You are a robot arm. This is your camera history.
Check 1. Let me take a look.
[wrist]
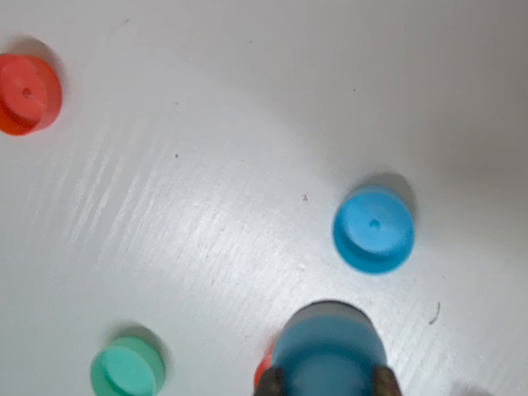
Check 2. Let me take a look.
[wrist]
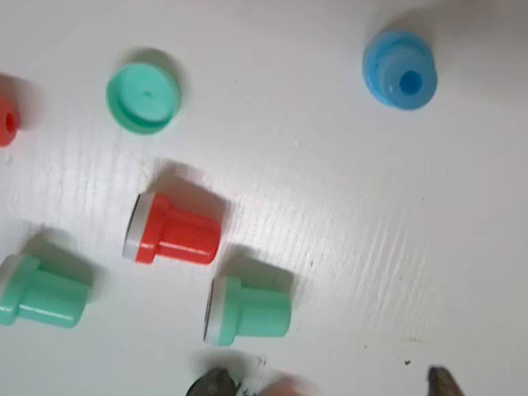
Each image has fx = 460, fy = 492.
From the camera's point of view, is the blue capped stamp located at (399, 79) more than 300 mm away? no
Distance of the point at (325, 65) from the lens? The point at (325, 65) sits about 176 mm away.
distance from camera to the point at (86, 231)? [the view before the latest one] That's 183 mm.
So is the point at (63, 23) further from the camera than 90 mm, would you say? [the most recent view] yes
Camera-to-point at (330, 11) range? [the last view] Maybe 168 mm.
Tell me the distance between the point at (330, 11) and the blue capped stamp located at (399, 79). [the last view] approx 47 mm
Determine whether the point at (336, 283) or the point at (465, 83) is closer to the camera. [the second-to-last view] It's the point at (465, 83).
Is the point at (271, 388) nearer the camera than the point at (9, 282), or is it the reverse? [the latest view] Looks like the point at (9, 282).
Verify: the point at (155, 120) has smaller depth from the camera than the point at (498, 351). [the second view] yes
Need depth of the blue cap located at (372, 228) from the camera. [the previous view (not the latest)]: 146 mm from the camera.
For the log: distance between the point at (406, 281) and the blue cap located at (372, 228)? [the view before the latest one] That's roughly 23 mm.
